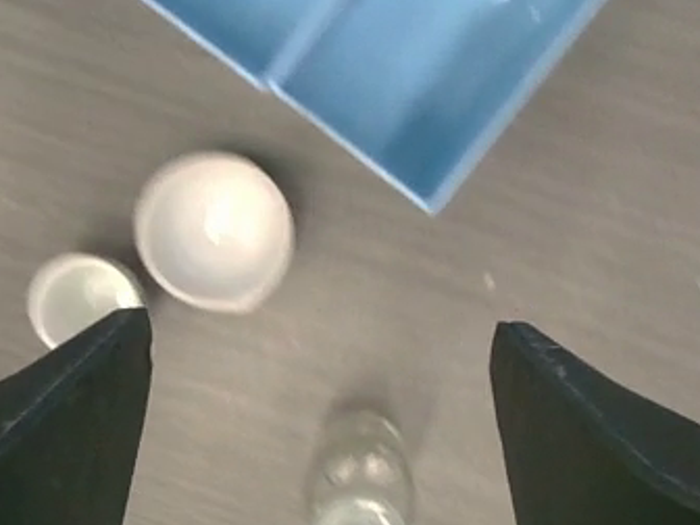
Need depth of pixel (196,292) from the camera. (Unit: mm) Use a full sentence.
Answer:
The depth of pixel (196,292) is 349 mm.
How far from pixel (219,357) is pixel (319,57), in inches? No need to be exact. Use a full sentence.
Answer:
The 3D distance between pixel (319,57) and pixel (219,357) comes to 6 in.
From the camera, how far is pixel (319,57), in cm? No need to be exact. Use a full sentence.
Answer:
In this image, the depth of pixel (319,57) is roughly 35 cm.
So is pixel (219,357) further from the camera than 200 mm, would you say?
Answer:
yes
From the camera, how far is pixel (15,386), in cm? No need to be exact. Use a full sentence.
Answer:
Pixel (15,386) appears at a camera distance of 11 cm.
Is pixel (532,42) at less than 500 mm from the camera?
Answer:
yes
